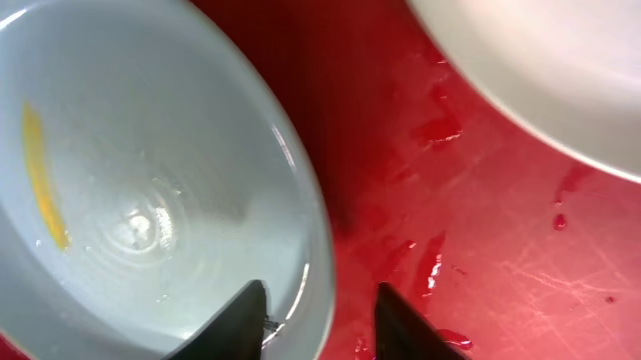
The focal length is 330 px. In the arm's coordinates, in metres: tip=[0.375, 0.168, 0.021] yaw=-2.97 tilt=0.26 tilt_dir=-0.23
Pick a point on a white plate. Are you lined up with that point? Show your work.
White plate: pixel (546, 53)
Going straight down, the gripper lands at: (332, 257)
Offset right in the picture ≈ 0.053 m
Offset up in the picture ≈ 0.068 m
Picture right, in the arm's axes = (cos(yaw), sin(yaw)) = (cos(-2.97), sin(-2.97)) = (-0.985, -0.171)
Picture up, in the arm's axes = (-sin(yaw), cos(yaw)) = (0.171, -0.985)
Move = offset right · picture right + offset up · picture up = 0.053 · (-0.985, -0.171) + 0.068 · (0.171, -0.985) = (-0.041, -0.076) m
New position = tip + move = (0.375, 0.168) + (-0.041, -0.076) = (0.334, 0.092) m
Distance to move = √((-0.041)² + (-0.076)²) = 0.086 m
Lined up (within 0.02 m)? 0.086 ≥ 0.02, so no
